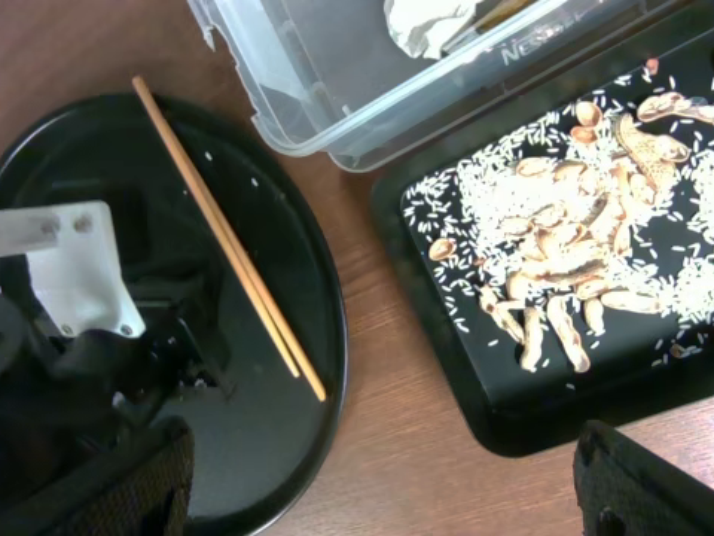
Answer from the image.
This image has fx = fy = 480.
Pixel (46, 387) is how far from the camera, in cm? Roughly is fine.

Roughly 17cm

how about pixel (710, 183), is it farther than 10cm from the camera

Yes

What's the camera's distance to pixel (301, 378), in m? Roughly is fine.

Roughly 0.36m

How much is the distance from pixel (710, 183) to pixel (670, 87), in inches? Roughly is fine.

Roughly 2in

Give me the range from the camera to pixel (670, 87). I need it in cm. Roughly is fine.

Roughly 26cm

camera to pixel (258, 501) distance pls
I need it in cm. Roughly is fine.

Roughly 38cm

